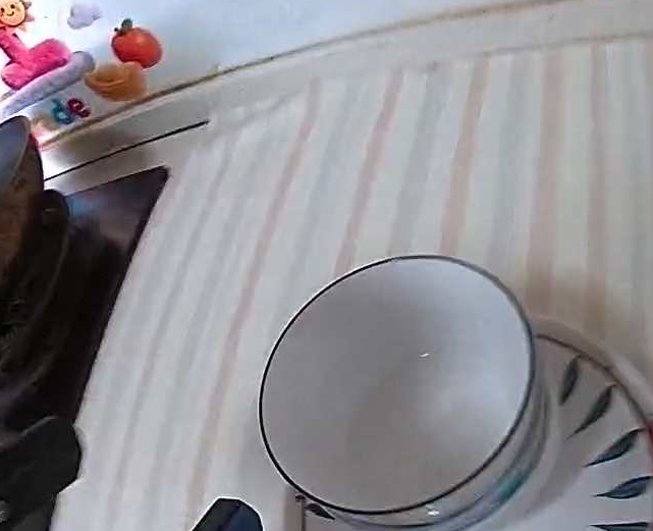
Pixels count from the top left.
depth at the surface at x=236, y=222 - 21.3 inches
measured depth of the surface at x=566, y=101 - 17.4 inches
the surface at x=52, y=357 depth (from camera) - 22.0 inches
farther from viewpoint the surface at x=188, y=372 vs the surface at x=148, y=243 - the surface at x=148, y=243
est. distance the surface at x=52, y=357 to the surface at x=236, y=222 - 8.7 inches
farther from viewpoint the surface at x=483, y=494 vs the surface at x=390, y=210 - the surface at x=390, y=210
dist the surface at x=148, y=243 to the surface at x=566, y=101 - 15.6 inches
